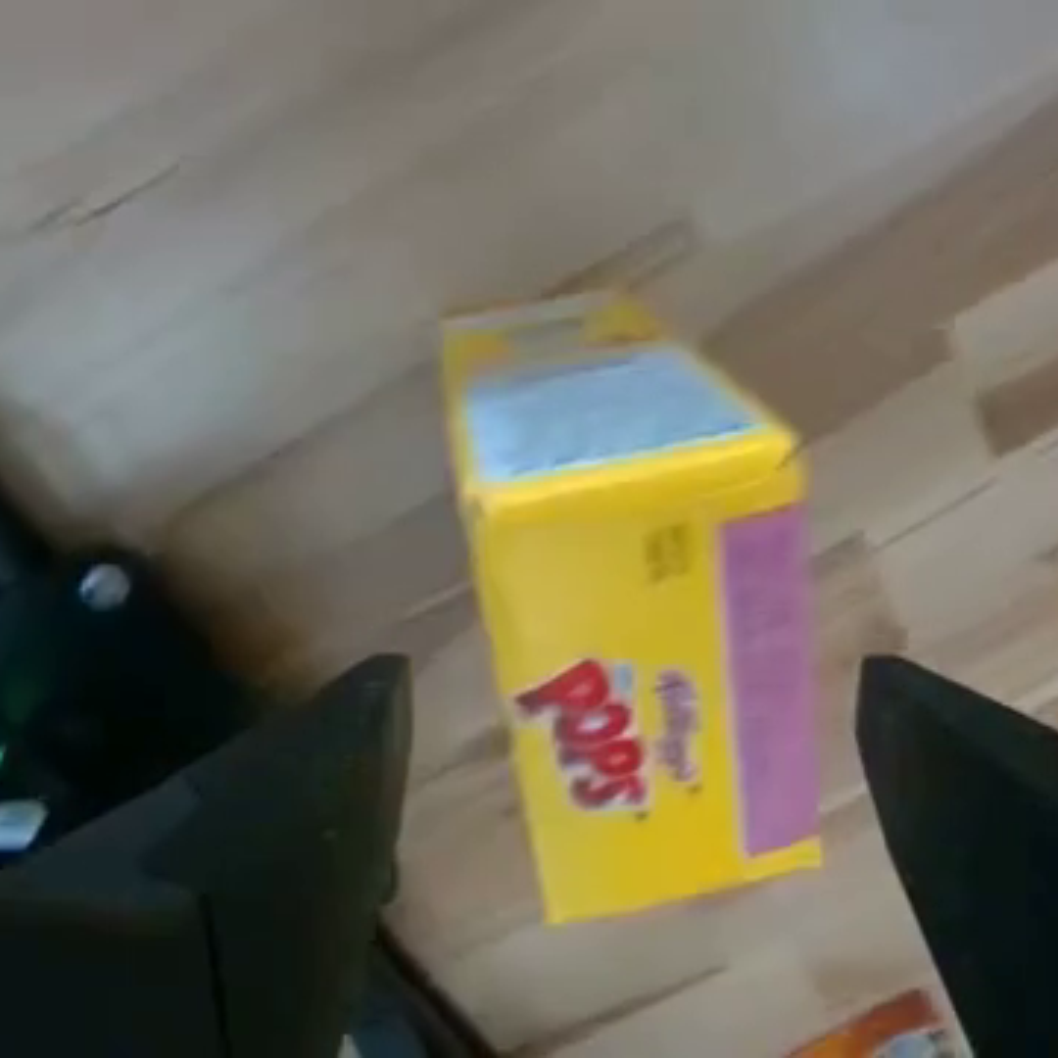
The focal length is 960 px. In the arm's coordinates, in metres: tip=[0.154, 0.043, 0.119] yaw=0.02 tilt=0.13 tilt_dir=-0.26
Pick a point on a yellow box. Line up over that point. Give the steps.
Yellow box: at (630, 471)
Where the gripper would land: (633, 658)
Error right in the picture ≈ -0.001 m
Error up in the picture ≈ 0.024 m
Picture right, in the arm's axes = (cos(yaw), sin(yaw)) = (cos(0.02), sin(0.02)) = (1.000, 0.020)
Picture up, in the arm's axes = (-sin(yaw), cos(yaw)) = (-0.020, 1.000)
Move = error right × picture right + error up × picture up = -0.001 × (1.000, 0.020) + 0.024 × (-0.020, 1.000) = (-0.001, 0.024) m
Goal = tip + move = (0.154, 0.043) + (-0.001, 0.024) = (0.153, 0.067) m
Length of the move = √((-0.001)² + 0.024²) = 0.024 m
Already lined up (within 0.02 m)? 0.024 ≥ 0.02, so no
